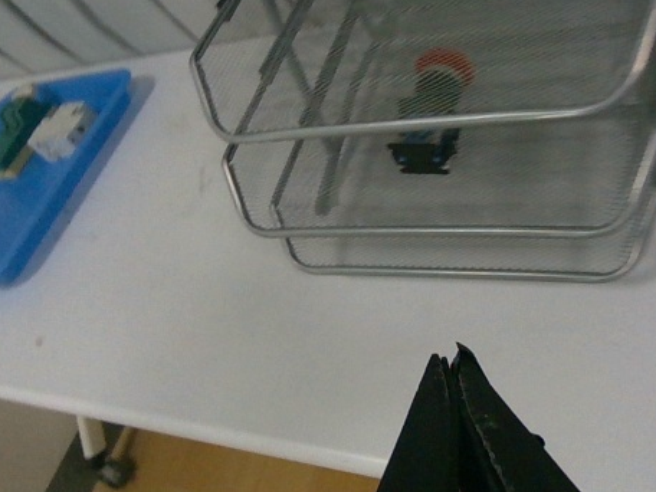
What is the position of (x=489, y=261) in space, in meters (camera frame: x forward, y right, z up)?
(0.408, 0.118, -0.011)

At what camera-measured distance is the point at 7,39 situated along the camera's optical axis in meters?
0.847

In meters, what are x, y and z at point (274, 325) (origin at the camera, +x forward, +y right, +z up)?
(0.461, -0.042, -0.063)

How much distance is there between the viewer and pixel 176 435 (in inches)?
17.93

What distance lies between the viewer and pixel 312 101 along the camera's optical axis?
474 mm

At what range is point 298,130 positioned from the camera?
1.081 ft

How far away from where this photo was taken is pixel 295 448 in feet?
1.302

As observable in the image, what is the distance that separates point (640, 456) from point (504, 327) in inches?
4.39

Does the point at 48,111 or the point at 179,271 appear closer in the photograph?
the point at 179,271

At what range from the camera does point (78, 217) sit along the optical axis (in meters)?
0.657

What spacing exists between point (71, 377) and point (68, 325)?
60 millimetres

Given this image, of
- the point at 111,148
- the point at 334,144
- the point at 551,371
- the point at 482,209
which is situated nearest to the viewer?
the point at 551,371

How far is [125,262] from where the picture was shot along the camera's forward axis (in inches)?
22.87

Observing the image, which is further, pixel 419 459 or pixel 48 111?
pixel 48 111

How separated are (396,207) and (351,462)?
0.642 ft

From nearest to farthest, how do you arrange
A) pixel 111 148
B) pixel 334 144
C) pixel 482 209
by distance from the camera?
1. pixel 482 209
2. pixel 334 144
3. pixel 111 148

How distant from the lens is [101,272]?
0.588 metres

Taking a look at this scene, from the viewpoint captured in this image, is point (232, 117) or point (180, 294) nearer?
point (232, 117)

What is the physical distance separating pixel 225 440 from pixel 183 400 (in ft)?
0.175

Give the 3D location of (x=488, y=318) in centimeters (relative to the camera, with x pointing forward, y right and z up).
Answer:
(38.5, 11.0, -5.0)

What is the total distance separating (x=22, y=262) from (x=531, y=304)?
1.732 feet

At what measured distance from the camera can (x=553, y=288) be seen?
0.376m

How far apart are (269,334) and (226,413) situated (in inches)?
2.62
